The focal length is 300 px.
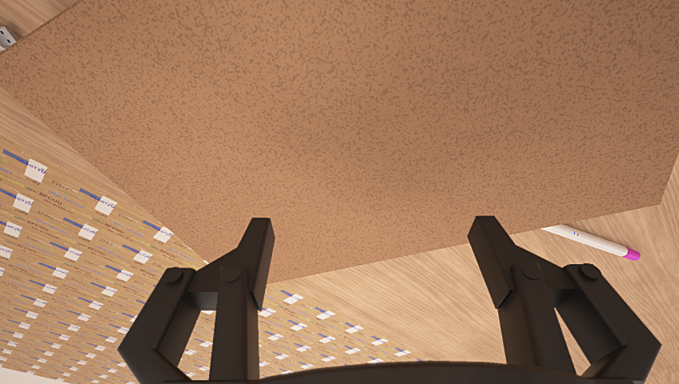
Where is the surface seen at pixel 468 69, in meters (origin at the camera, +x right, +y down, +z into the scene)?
(0.043, -0.042, 0.103)

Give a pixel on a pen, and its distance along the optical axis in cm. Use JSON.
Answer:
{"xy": [594, 242], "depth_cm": 21.2}

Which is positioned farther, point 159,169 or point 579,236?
point 579,236

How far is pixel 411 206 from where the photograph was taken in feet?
0.485

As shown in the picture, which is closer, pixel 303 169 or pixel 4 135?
pixel 303 169

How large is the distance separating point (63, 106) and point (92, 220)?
1613 mm

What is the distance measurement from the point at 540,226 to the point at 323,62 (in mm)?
132

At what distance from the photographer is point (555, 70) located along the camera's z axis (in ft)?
0.335

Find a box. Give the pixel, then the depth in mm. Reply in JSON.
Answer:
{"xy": [361, 115], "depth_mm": 116}

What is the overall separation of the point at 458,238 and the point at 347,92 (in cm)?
10.0

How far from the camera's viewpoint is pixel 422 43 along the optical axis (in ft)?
0.322

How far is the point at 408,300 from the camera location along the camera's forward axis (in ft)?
0.955

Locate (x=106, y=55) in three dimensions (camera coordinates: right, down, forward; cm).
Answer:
(-8.1, -4.7, 10.5)

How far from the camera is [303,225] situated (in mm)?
160

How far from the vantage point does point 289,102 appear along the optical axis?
11.4 cm

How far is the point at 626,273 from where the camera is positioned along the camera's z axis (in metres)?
0.247

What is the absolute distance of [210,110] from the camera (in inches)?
4.64

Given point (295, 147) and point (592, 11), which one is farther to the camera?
point (295, 147)

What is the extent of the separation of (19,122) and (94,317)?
2546 mm
